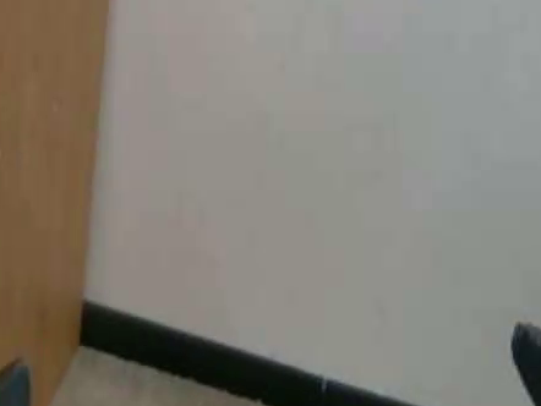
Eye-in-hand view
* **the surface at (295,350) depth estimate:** 86.7 cm
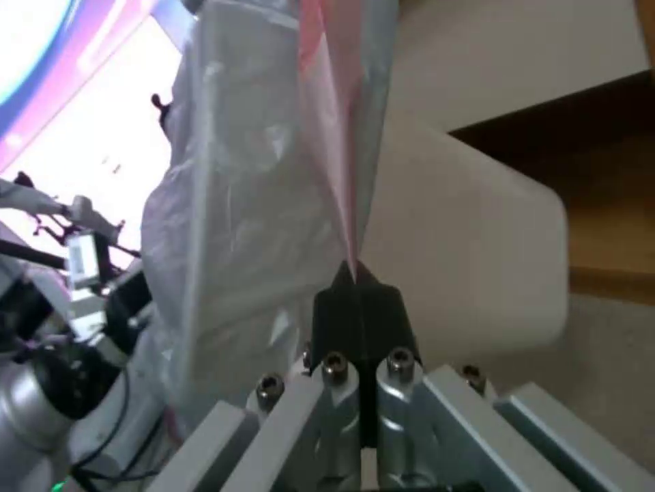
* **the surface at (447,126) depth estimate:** 48.0 cm
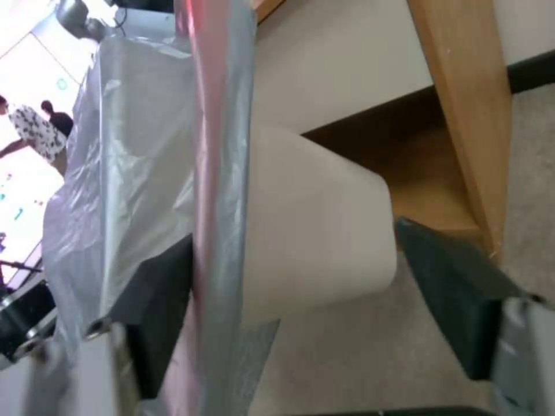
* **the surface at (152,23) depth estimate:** 135.0 cm
